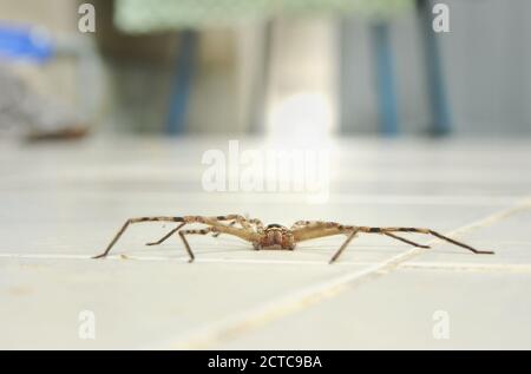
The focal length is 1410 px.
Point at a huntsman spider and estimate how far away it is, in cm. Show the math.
Position in the image: (277, 233)
Endpoints: (122, 229), (490, 254)
Size in the image = sqrt((490 - 122)^2 + (254 - 229)^2) = 369 px
Physical size ≈ 10.8 cm
Distance from the camera = focal length * physical size / size in the image = 1410 * 10.8 / 369 = 41.3 cm
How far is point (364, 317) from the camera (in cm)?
31.6
